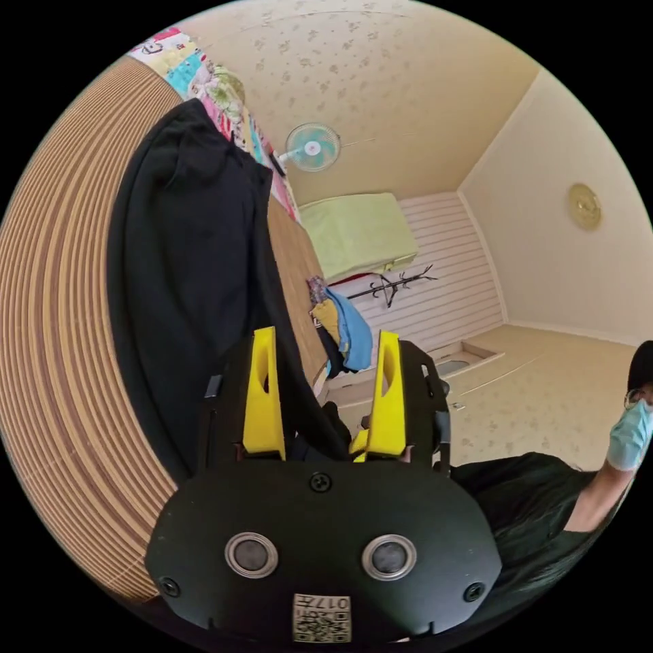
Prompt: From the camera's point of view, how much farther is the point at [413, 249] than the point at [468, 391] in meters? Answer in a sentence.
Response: The distance from the camera to the point at [413, 249] minus the distance to the point at [468, 391] comes out to 0.77 meters.

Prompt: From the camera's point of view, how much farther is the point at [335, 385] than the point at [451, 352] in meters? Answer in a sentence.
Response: The distance from the camera to the point at [335, 385] minus the distance to the point at [451, 352] comes out to 0.49 meters.

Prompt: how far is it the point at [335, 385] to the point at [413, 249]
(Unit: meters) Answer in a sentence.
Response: The point at [335, 385] and the point at [413, 249] are 2.18 meters apart.

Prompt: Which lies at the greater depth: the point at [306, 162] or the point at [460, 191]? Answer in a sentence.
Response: When the point at [306, 162] and the point at [460, 191] are compared by camera distance, the farther is the point at [460, 191].

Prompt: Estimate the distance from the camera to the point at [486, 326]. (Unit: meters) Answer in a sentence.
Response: The z-distance from the camera to the point at [486, 326] is 2.30 meters.

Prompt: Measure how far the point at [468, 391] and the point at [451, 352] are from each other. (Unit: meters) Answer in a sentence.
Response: The straight-line distance between the point at [468, 391] and the point at [451, 352] is 1.43 meters.

